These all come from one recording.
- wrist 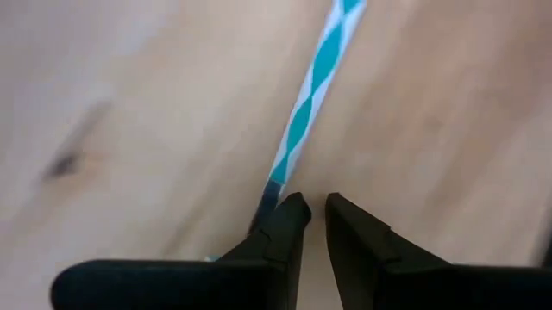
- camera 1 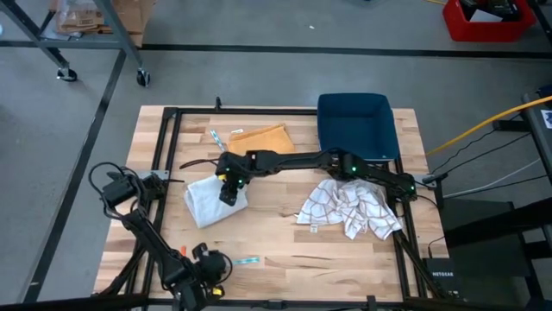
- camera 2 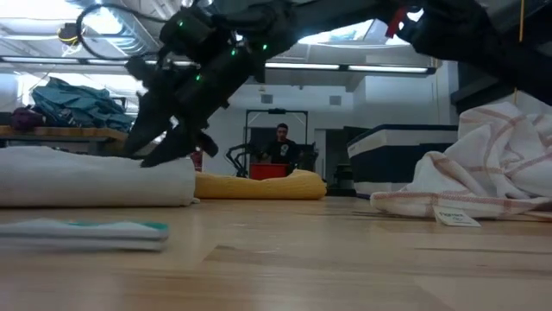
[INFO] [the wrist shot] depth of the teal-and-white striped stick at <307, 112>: 11 cm
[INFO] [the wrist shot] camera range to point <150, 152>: 10 cm
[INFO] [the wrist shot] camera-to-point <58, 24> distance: 10 cm
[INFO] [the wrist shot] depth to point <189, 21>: 11 cm
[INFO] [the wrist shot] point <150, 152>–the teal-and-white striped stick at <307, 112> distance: 6 cm
